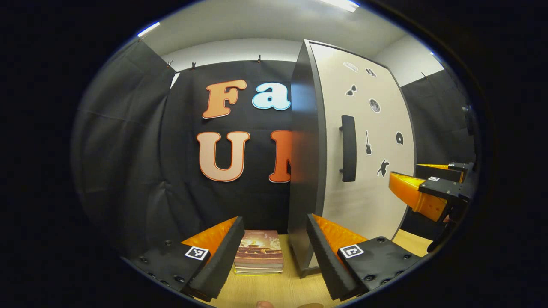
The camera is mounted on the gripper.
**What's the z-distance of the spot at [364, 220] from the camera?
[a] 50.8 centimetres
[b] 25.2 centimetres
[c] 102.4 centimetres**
b

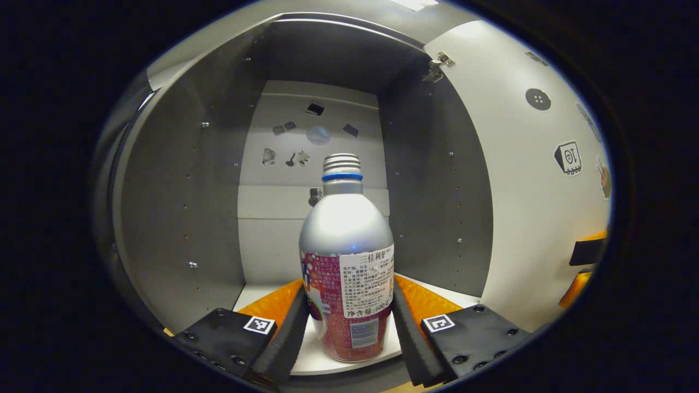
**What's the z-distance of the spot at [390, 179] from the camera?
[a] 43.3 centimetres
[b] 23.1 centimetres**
a

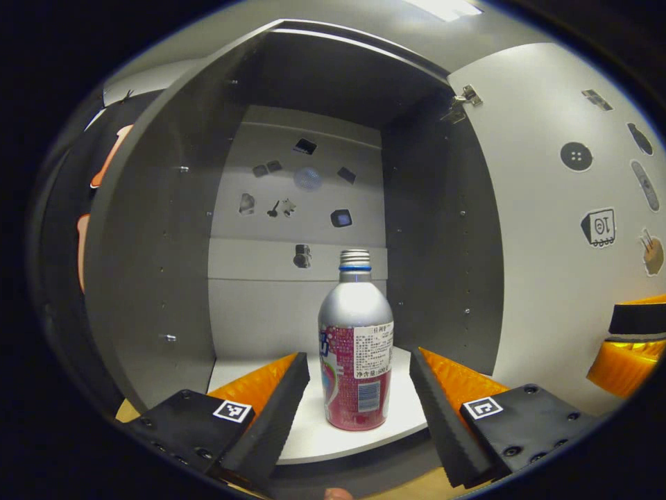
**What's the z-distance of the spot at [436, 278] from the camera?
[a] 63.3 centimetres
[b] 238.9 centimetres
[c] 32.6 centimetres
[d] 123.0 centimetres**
c

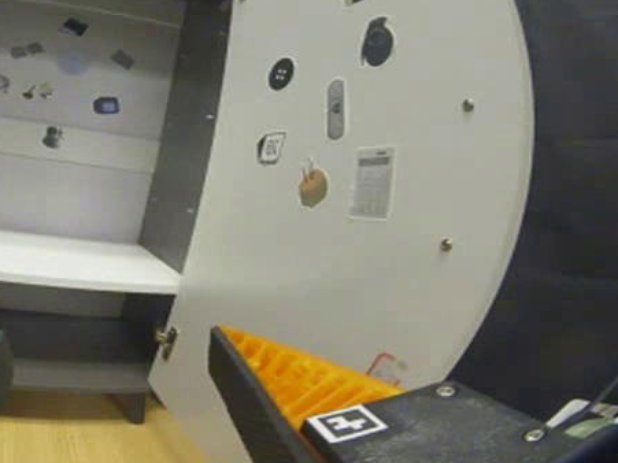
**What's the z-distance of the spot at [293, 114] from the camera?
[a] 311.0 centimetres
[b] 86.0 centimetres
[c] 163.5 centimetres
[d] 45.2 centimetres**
d

